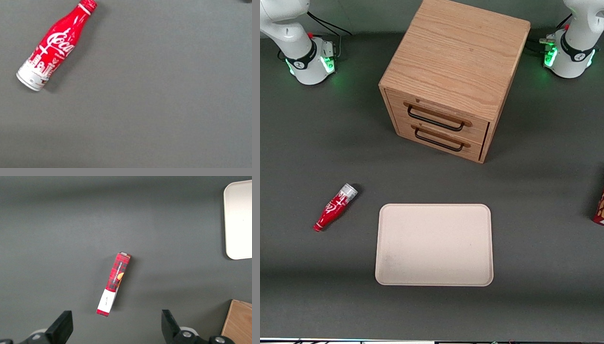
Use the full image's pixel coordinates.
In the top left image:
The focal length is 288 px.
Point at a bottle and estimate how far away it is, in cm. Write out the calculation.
Pixel: (54, 51)
Opposite edges: (47, 33), (71, 52)
Size in the image = √((71 - 47)² + (52 - 33)²) = 31 px
Real size ≈ 5.0 cm
Depth = focal length × real size / size in the image = 288 × 5.0 / 31 = 46.5 cm
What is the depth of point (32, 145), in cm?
57.9
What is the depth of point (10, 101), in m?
0.562
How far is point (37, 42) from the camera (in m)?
0.533
